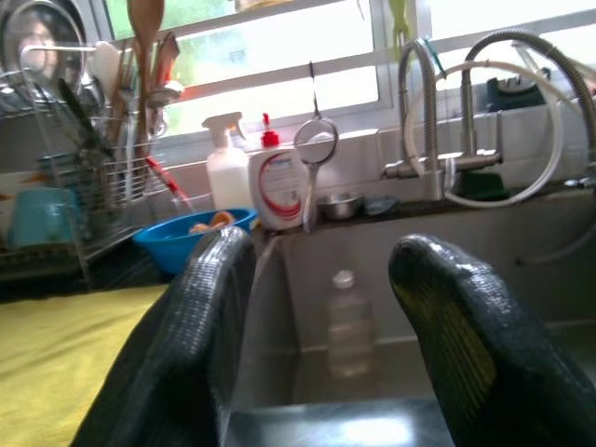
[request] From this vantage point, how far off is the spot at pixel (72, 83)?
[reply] About 0.591 meters.
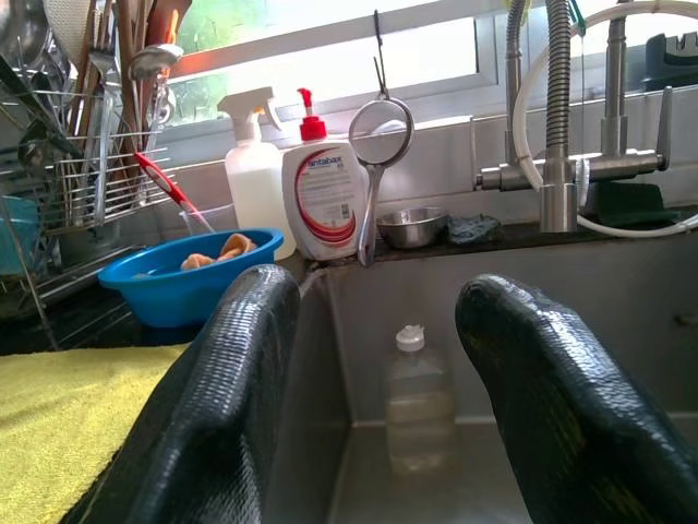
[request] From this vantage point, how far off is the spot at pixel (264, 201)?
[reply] About 0.514 meters.
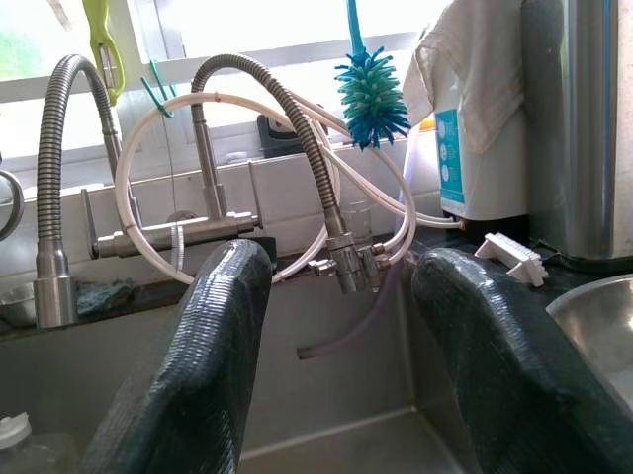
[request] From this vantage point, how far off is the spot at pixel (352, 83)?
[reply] About 0.353 meters.
